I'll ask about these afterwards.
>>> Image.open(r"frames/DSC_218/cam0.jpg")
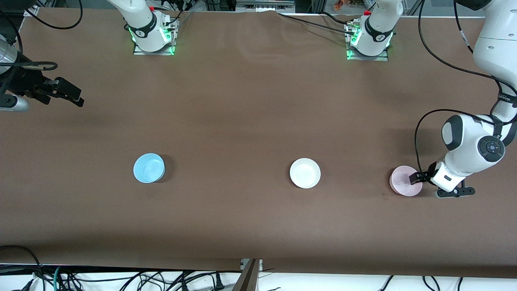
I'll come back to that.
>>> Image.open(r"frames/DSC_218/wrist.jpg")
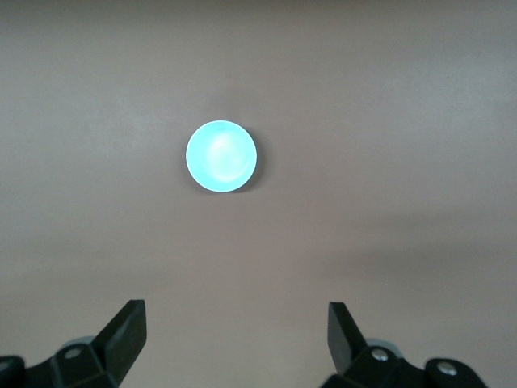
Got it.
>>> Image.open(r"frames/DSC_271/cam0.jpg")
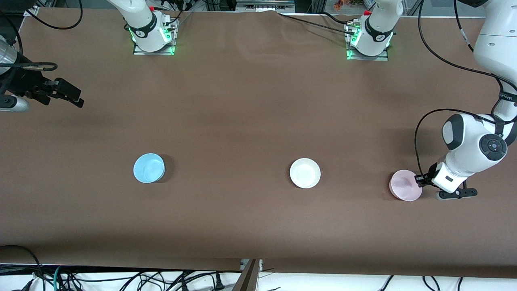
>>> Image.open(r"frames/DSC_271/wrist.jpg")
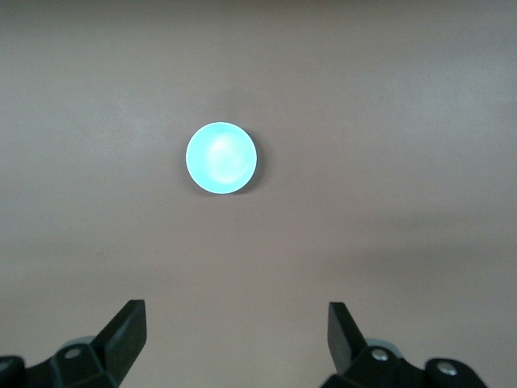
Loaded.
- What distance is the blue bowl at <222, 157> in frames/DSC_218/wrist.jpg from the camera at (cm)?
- It's roughly 56.6 cm from the lens.
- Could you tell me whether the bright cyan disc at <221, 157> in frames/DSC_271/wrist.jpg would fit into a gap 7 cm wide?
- No.
